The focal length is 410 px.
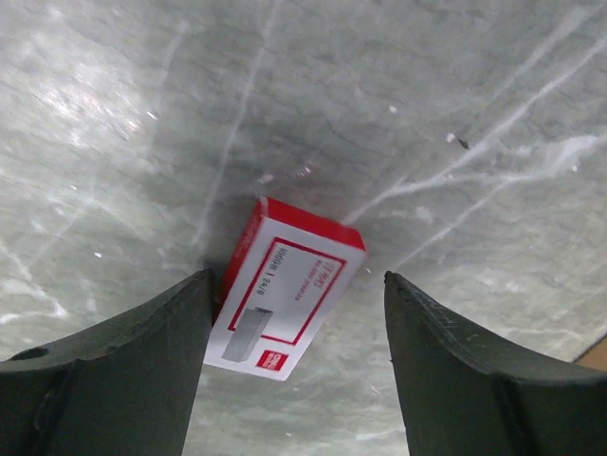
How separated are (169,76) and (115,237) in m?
0.058

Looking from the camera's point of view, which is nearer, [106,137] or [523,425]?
[523,425]

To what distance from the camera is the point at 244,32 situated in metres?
0.112

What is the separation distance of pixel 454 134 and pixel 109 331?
0.115 meters

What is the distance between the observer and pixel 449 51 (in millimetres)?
120

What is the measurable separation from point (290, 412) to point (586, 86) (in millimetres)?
183

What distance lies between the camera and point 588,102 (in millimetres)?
133

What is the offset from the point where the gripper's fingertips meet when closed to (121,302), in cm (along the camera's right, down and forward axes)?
(-6.6, 0.9, 0.5)

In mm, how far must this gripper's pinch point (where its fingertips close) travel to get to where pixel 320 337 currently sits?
40

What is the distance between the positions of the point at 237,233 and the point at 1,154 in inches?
2.88

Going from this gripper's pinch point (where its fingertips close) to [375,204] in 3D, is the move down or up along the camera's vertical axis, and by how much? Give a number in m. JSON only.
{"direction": "up", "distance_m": 0.027}

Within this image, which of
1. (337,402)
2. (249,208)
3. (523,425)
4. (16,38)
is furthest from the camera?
(337,402)

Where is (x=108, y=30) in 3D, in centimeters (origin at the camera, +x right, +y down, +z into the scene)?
(-5.1, -5.1, 10.8)

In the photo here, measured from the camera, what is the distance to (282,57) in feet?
0.380

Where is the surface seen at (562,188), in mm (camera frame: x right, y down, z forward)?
(97, -15, 150)

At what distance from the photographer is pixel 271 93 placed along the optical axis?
0.121 metres

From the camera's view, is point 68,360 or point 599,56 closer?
point 68,360

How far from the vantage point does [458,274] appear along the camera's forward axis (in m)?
0.166

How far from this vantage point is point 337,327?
17.4cm

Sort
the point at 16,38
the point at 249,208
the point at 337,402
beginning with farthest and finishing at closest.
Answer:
the point at 337,402 > the point at 249,208 > the point at 16,38

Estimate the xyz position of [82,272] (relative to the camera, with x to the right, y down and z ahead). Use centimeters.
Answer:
(-7.7, 1.6, 14.5)

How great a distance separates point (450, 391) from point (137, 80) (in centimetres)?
11.0

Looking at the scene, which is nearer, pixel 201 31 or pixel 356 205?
pixel 201 31

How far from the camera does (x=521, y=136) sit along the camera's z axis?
13.7cm

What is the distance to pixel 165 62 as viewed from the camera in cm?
11.3

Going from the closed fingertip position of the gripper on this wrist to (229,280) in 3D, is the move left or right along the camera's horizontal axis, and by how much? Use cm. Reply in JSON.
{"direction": "left", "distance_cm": 2.3}
